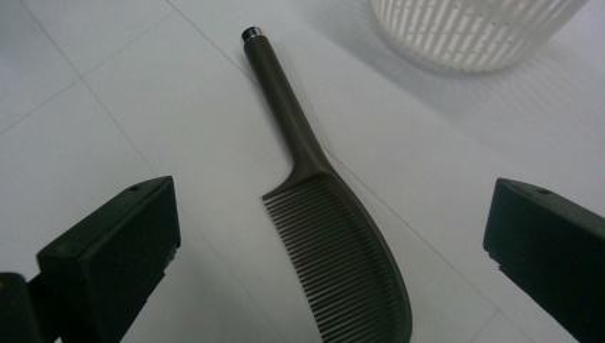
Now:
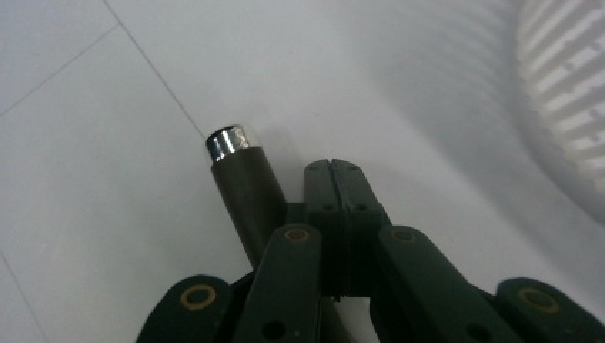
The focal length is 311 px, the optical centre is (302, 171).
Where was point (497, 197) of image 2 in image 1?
[372, 64]
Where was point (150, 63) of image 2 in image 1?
[194, 26]
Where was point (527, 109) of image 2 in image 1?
[383, 27]
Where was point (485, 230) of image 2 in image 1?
[367, 78]
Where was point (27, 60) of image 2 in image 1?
[126, 31]
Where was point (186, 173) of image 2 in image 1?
[216, 71]
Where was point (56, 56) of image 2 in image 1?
[142, 28]
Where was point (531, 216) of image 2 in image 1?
[388, 70]
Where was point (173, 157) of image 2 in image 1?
[209, 65]
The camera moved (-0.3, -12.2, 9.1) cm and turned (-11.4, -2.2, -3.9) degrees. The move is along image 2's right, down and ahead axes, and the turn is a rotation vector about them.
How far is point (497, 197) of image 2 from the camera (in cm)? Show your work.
In image 1: (372, 64)
Lens distortion: small
With the camera's turn undone = (372, 64) rotated by (11.4, 2.2, 3.9) degrees = (402, -7)
Shift in y = -7 − 197 = -204 px
Pixels from centre = -7 − 171 = -178 px
Depth = (focal length × move down − pixels from centre × move ahead) / shift = (311 × (-12.2) − (-178) × 9.1) / (-204) = (-3794.2 − (-1619.8)) / (-204) = -2174.4 / (-204) = 10.7 cm
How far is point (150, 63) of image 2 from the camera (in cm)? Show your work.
In image 1: (194, 26)
Lens distortion: small
With the camera's turn undone = (194, 26) rotated by (11.4, 2.2, 3.9) degrees = (208, -63)
Shift in y = -63 − 63 = -126 px
Pixels from centre = -63 − 171 = -234 px
Depth = (focal length × move down − pixels from centre × move ahead) / shift = (311 × (-12.2) − (-234) × 9.1) / (-126) = (-3794.2 − (-2129.4)) / (-126) = -1664.8 / (-126) = 13.2 cm
